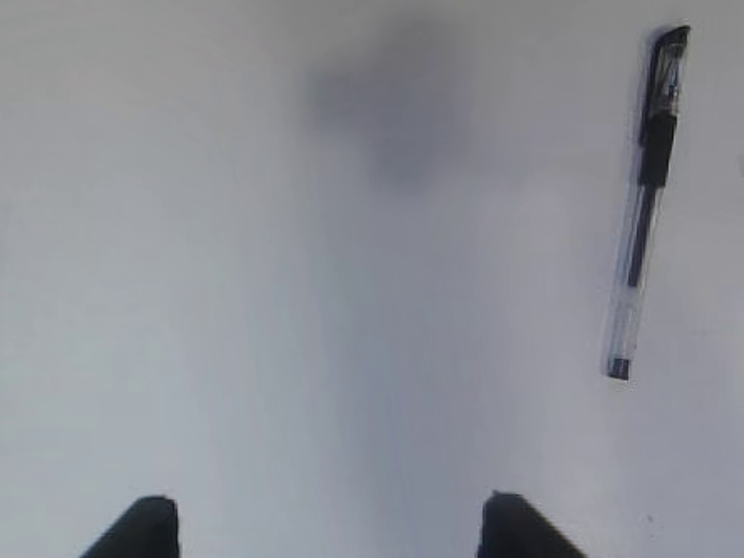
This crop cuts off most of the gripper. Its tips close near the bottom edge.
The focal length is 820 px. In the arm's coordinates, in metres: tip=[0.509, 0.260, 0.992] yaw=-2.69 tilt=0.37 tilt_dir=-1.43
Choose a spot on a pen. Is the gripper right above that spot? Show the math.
Pen: at (671, 47)
Where the gripper would land: (258, 405)
Error right in the image ≈ 0.172 m
Error up in the image ≈ 0.152 m
Image right, in the arm's axes = (cos(yaw), sin(yaw)) = (cos(-2.69), sin(-2.69)) = (-0.900, -0.436)
Image up, in the arm's axes = (-sin(yaw), cos(yaw)) = (0.436, -0.900)
Move = error right · image right + error up · image up = 0.172 · (-0.900, -0.436) + 0.152 · (0.436, -0.900) = (-0.089, -0.212) m
Goal = tip + move = (0.509, 0.260) + (-0.089, -0.212) = (0.420, 0.048) m
Length of the move = √((-0.089)² + (-0.212)²) = 0.230 m
Lined up (within 0.02 m)? 0.230 ≥ 0.02, so no
